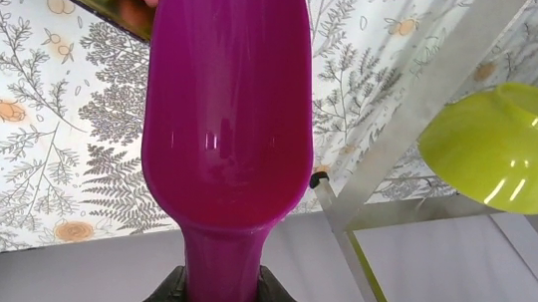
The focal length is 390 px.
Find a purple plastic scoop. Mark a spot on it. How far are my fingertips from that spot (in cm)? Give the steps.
Where the fingertips would meet: pixel (217, 253), depth: about 14.9 cm
Purple plastic scoop: pixel (226, 148), depth: about 12.0 cm
Forward = object depth - fingertip depth = 12.0 - 14.9 = -2.9 cm
Right of the fingertips: about 0.3 cm
Down from the fingertips: about -3.6 cm
Distance = sqrt(forward^2 + right^2 + down^2) = sqrt((-2.9)^2 + 0.3^2 + (-3.6)^2) = 4.6 cm
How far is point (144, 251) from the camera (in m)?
0.487
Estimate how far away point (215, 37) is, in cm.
12.1
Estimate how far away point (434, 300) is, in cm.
51.4
